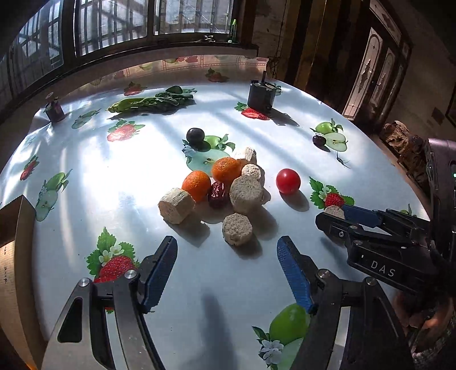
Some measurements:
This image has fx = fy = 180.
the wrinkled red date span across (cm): 2
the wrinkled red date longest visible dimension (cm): 3
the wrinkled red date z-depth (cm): 17
